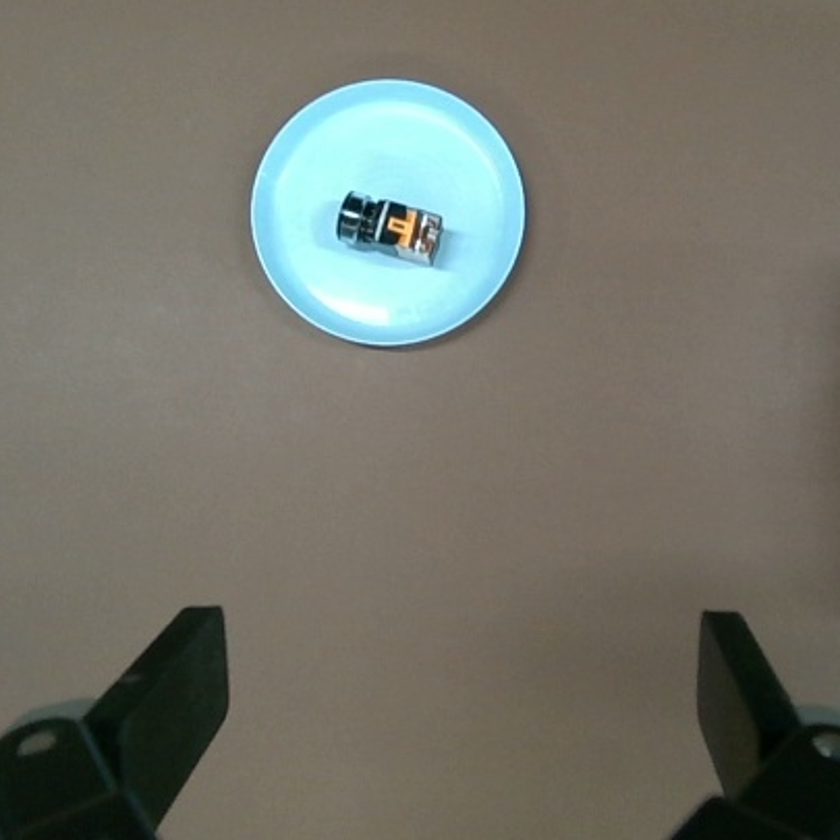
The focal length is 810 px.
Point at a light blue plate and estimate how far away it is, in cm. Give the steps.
Pixel: (388, 140)
Edges: (292, 117), (482, 306)
Apparent size = √((482 - 292)² + (306 - 117)²) = 268 px
Physical size ≈ 18.6 cm
Distance = focal length · physical size / apparent size = 810 · 18.6 / 268 = 56.2 cm
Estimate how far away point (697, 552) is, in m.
0.553
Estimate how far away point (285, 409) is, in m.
0.549
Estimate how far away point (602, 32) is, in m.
0.590
